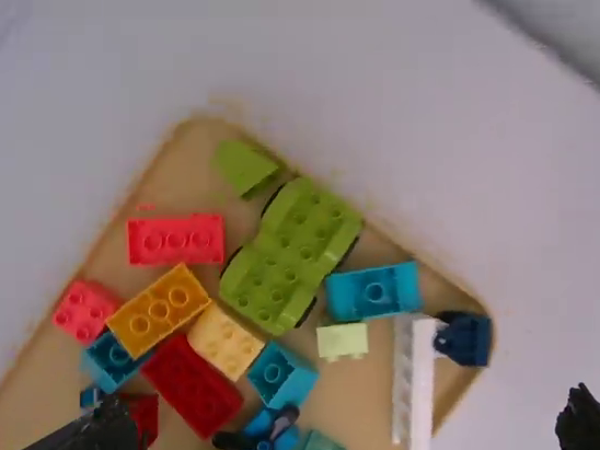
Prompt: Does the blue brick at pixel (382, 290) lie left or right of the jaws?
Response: right

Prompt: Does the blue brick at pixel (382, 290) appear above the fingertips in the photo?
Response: yes

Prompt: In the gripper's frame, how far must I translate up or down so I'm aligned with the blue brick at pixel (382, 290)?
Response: down: 6.6 cm

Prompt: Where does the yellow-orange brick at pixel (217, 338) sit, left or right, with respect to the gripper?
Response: left

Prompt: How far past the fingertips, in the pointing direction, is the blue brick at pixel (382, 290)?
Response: approximately 17.7 cm

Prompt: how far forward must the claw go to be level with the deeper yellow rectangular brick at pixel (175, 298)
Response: approximately 17.4 cm

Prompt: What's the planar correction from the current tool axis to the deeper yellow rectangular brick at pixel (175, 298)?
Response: left: 10.9 cm, down: 7.0 cm

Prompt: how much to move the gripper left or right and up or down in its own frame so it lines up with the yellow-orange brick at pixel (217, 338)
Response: left: 8.2 cm, down: 9.6 cm

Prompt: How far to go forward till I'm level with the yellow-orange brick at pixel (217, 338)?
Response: approximately 16.4 cm

